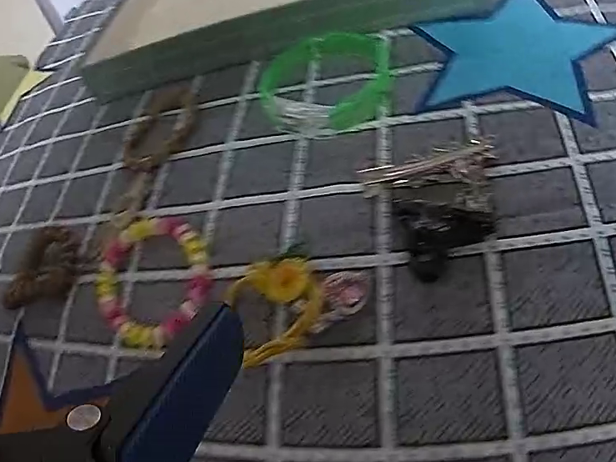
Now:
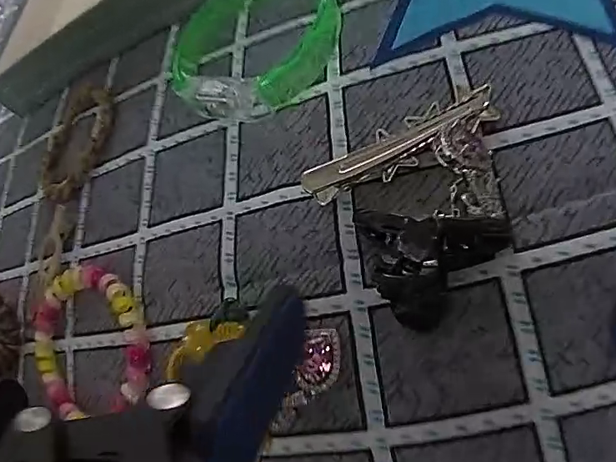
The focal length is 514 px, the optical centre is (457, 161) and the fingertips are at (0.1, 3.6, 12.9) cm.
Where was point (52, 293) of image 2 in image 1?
[126, 235]
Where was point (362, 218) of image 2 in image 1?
[395, 208]
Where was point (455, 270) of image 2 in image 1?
[454, 247]
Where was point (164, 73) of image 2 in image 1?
[245, 95]
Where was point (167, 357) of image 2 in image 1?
[226, 288]
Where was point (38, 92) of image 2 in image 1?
[123, 87]
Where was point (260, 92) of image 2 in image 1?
[328, 120]
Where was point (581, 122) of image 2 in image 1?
[552, 166]
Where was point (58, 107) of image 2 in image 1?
[140, 103]
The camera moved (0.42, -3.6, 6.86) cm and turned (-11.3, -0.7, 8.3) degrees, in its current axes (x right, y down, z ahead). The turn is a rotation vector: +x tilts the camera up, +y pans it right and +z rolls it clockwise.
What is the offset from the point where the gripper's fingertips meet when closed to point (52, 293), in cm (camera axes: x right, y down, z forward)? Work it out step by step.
Match in image 1: (126, 235)
Lens distortion: too large to triangulate
Depth ≈ 15.4 cm
Right of the camera ≈ -16.3 cm
Down from the camera ≈ 5.3 cm
Offset = (right, down, depth) − fingertips = (-16.3, 5.3, 15.4) − (0.1, 3.6, 12.9) = (-16.4, 1.7, 2.5) cm
Is that point where the fingertips would close? no
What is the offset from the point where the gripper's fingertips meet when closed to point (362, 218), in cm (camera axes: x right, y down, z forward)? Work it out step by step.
Match in image 1: (395, 208)
Lens distortion: small
With the camera's turn undone = (395, 208) rotated by (11.3, 0.7, -8.3) degrees = (401, 115)
Shift in y = 115 − 218 = -103 px
Pixels from centre = 115 − 161 = -46 px
Depth = (focal length × move down − pixels from centre × move ahead) / shift = (514 × (-3.6) − (-46) × 6.86) / (-103) = (-1850.4 − (-315.56)) / (-103) = -1534.84 / (-103) = 14.9 cm
Right of the camera = (x − centre x) × depth / focal length = (362 − 457) × 14.9 / 514 = -2.8 cm
Down from the camera = (y − centre y) × depth / focal length = (218 − 161) × 14.9 / 514 = 1.7 cm
Offset = (right, down, depth) − fingertips = (-2.8, 1.7, 14.9) − (0.1, 3.6, 12.9) = (-2.9, -1.9, 2.0) cm
Is that point where the fingertips would close? no
